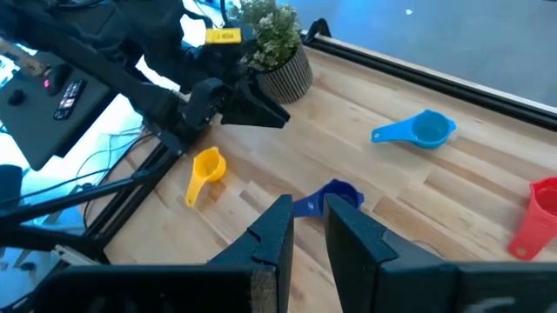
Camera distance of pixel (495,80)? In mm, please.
Around 1380 millimeters

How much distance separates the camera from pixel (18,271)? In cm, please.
Around 197.2 centimeters

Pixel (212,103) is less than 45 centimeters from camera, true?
Yes

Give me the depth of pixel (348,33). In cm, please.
Around 187.2 centimeters

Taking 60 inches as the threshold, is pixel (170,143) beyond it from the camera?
No

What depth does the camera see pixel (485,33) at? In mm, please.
Around 1510 millimeters

